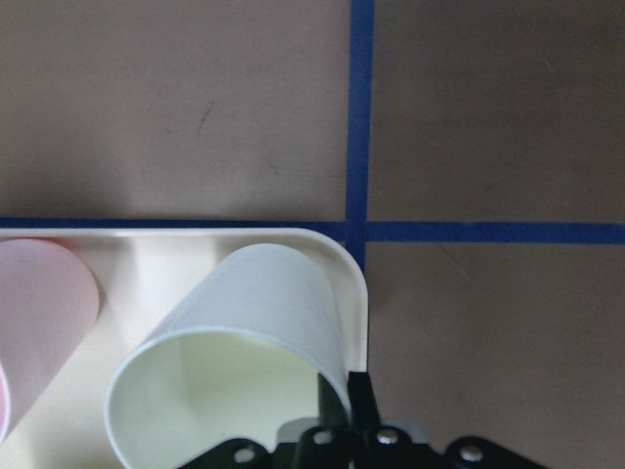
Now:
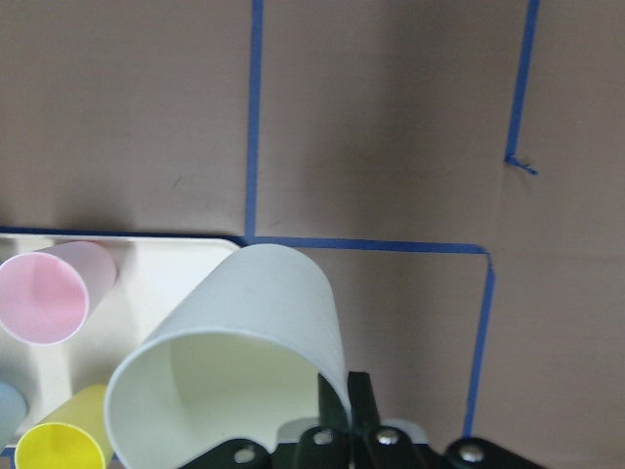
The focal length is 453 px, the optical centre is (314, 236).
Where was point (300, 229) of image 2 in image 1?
[460, 203]
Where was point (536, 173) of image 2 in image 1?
out of view
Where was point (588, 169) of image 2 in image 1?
out of view
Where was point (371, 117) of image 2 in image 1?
out of view
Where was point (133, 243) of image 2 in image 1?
[122, 241]
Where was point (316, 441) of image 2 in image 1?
on the gripper
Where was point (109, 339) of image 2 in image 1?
[95, 418]
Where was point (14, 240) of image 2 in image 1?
out of view
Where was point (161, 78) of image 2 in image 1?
out of view
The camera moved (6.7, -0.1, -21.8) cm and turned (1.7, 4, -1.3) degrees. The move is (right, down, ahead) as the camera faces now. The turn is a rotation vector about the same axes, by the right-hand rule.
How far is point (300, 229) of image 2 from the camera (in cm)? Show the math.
Same point in image 1: (460, 203)
Lens distortion: small
Corrected for the turn = (460, 203) rotated by (-1.7, -4, 1.3) degrees = (426, 220)
Shift in x = 426 - 300 = 126 px
Pixels from centre = 426 - 314 = 112 px
Depth = (focal length · move right - pixels from centre · move ahead) / shift = (453 · 6.7 - 112 · (-21.8)) / 126 = (3035.1 - (-2441.6)) / 126 = 5476.7 / 126 = 43.5 cm
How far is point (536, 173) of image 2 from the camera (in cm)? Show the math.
Same point in image 1: out of view, so can't triangulate
Depth ≈ 42.3 cm
